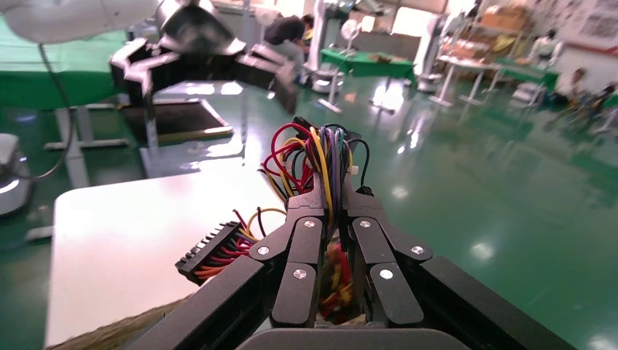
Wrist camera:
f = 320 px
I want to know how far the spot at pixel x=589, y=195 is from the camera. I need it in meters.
approx. 3.10 metres
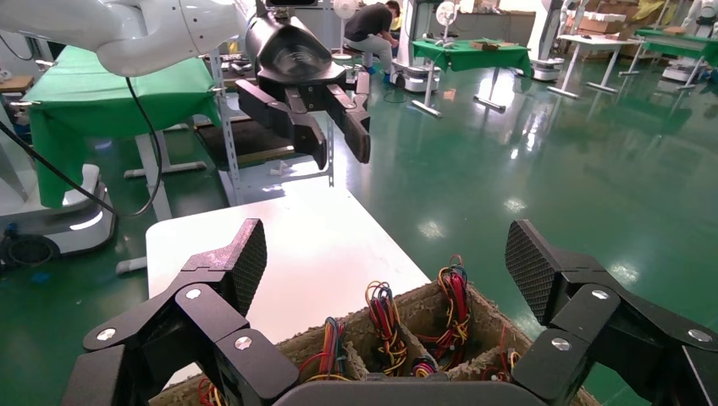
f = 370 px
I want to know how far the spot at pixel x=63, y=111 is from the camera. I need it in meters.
approx. 1.23 metres
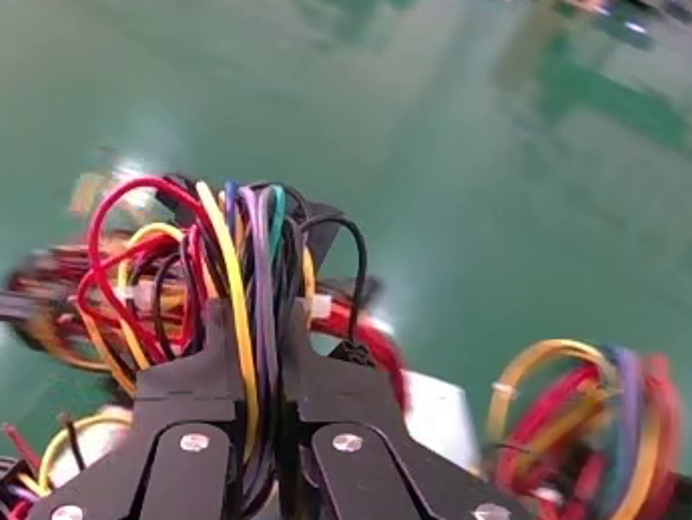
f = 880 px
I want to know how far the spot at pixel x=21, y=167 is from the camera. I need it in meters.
approx. 2.17 metres
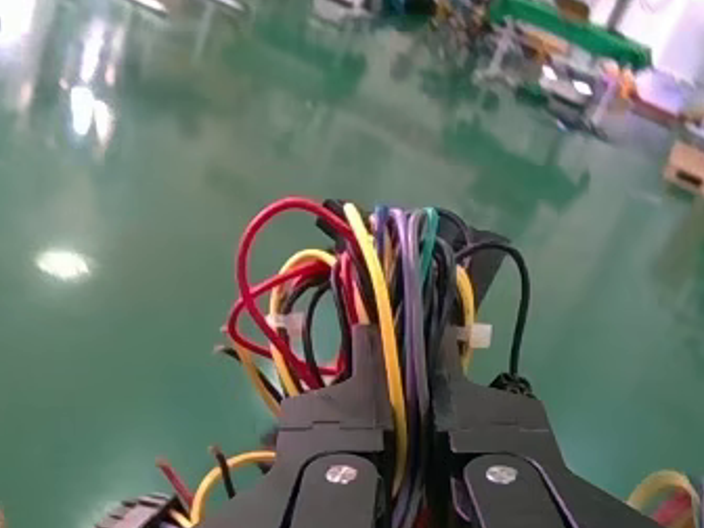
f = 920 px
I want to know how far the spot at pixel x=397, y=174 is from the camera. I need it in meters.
approx. 4.36 metres
